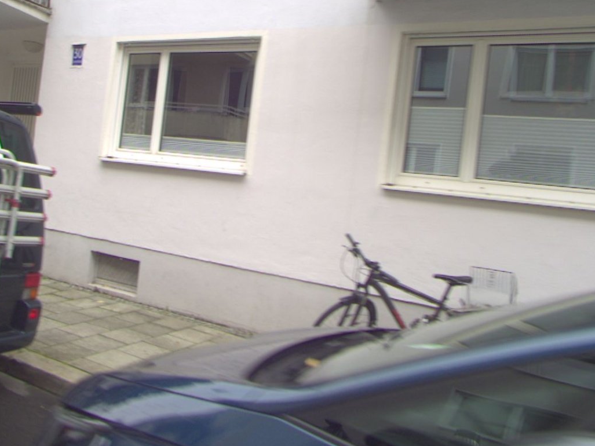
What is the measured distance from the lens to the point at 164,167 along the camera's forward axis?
6.17 metres

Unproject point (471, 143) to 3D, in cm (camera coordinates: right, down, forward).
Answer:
(147, -66, 506)

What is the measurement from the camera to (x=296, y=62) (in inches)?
217

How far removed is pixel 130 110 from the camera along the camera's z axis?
22.6ft

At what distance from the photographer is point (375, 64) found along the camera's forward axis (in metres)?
5.24

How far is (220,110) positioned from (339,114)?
213 inches

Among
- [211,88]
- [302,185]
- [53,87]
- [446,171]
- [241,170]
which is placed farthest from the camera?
[211,88]

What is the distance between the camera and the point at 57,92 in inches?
271

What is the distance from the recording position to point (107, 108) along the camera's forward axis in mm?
6538

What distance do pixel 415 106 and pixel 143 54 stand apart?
340 cm

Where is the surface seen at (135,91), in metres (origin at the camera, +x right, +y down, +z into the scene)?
(-2.02, -1.59, 6.90)

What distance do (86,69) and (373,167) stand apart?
12.5ft

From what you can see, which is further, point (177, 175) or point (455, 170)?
point (177, 175)

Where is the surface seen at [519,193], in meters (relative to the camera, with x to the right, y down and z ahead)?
(1.79, -0.24, 4.88)

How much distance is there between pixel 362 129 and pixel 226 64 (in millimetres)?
3640

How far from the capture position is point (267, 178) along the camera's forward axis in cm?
568

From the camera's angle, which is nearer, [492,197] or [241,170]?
[492,197]

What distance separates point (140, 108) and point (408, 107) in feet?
11.1

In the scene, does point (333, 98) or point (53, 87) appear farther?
point (53, 87)

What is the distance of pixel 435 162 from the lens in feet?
17.0

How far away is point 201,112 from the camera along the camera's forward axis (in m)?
9.82

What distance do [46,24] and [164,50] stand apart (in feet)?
6.48

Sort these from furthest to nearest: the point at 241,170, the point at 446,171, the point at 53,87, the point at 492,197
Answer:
the point at 53,87 > the point at 241,170 > the point at 446,171 > the point at 492,197
